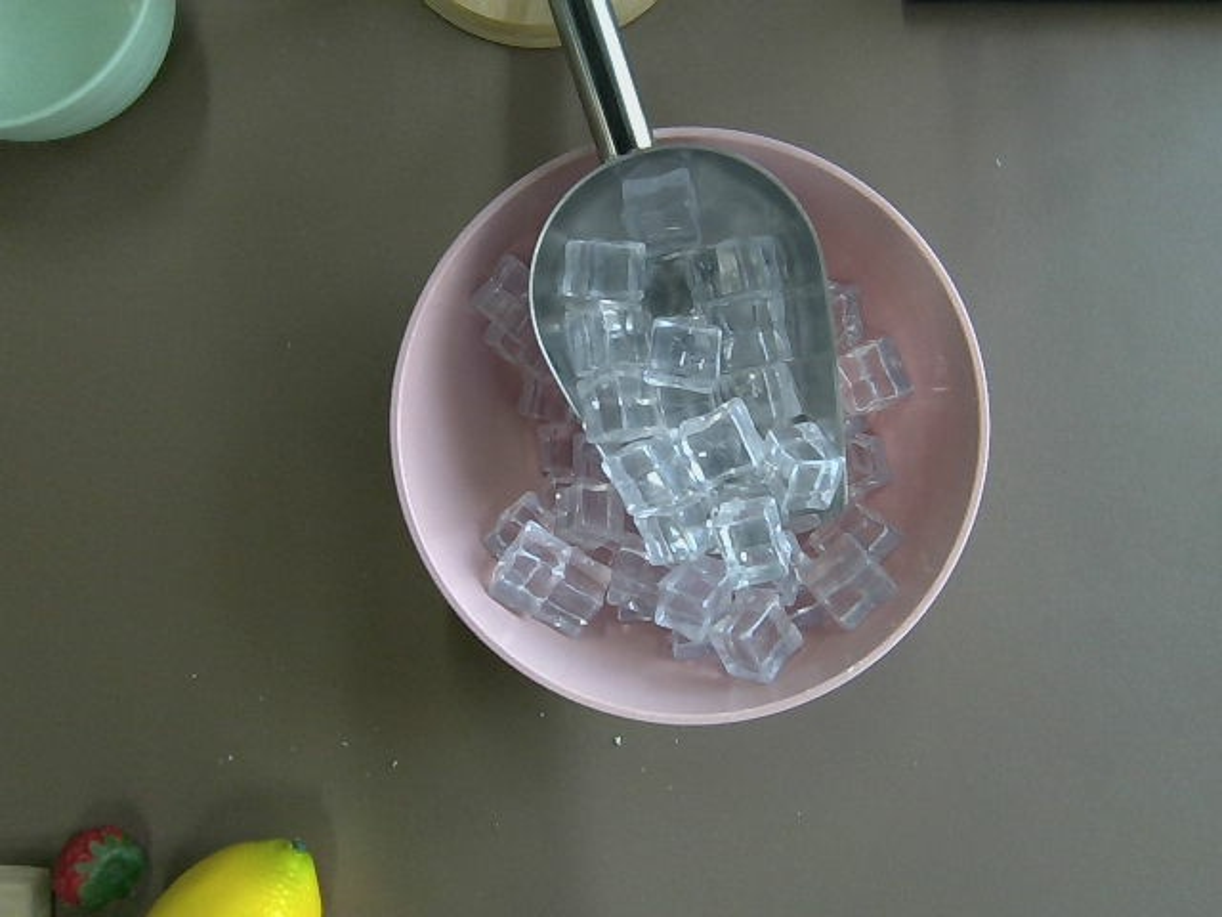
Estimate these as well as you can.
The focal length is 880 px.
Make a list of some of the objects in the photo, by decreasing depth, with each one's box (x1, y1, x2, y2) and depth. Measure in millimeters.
1. light green bowl: [0, 0, 176, 141], 398 mm
2. red strawberry: [53, 825, 147, 911], 369 mm
3. clear ice cube: [483, 491, 556, 558], 341 mm
4. clear ice cube: [838, 338, 913, 415], 335 mm
5. pink bowl: [391, 128, 989, 724], 334 mm
6. clear ice cube: [796, 533, 897, 630], 309 mm
7. clear ice cube: [655, 556, 733, 642], 307 mm
8. clear ice cube: [708, 588, 804, 684], 305 mm
9. clear ice cube: [577, 369, 664, 445], 305 mm
10. clear ice cube: [563, 300, 649, 376], 305 mm
11. clear ice cube: [634, 497, 712, 565], 304 mm
12. clear ice cube: [603, 434, 699, 514], 303 mm
13. clear ice cube: [559, 239, 645, 302], 303 mm
14. clear ice cube: [621, 168, 701, 256], 302 mm
15. clear ice cube: [718, 363, 802, 432], 301 mm
16. clear ice cube: [643, 317, 722, 394], 301 mm
17. clear ice cube: [710, 497, 790, 588], 300 mm
18. clear ice cube: [678, 397, 764, 487], 297 mm
19. metal ice scoop: [531, 0, 844, 457], 290 mm

